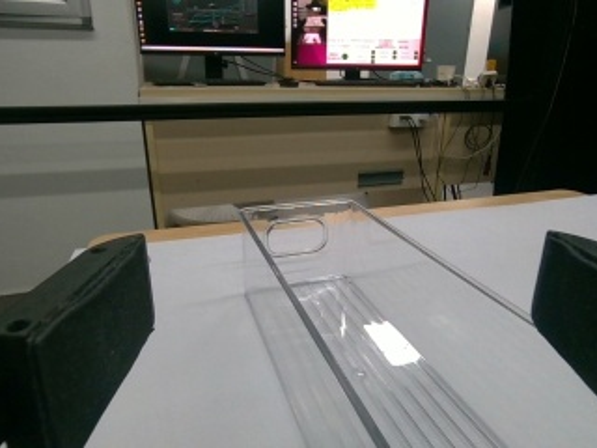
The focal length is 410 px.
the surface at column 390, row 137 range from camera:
161.5 centimeters
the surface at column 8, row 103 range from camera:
117.8 centimeters
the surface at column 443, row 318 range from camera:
24.2 centimeters
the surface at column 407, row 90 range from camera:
155.3 centimeters
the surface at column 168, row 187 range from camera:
144.7 centimeters
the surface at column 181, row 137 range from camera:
139.2 centimeters
